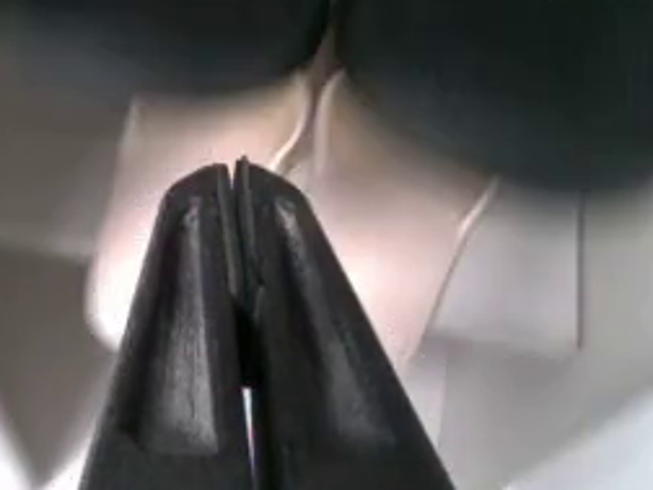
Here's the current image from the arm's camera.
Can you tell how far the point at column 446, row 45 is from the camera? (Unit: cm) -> 18
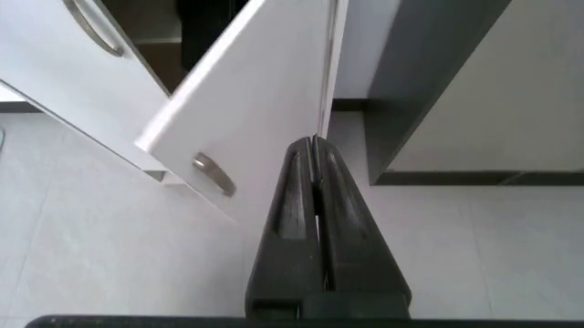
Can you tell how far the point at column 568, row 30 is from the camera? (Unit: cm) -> 41
